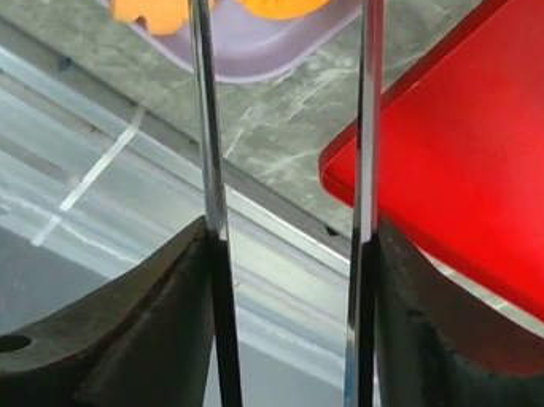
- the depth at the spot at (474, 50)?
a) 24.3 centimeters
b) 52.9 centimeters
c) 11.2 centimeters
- a)
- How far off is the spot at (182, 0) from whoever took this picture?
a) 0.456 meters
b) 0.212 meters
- b)
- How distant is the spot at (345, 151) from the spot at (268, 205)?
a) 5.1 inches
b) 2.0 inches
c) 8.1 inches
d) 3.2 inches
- b)
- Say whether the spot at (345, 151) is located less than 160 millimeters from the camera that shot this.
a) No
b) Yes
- a)
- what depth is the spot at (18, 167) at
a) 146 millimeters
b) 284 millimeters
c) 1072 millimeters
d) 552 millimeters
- b)
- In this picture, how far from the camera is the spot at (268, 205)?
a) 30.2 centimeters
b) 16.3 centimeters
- a)
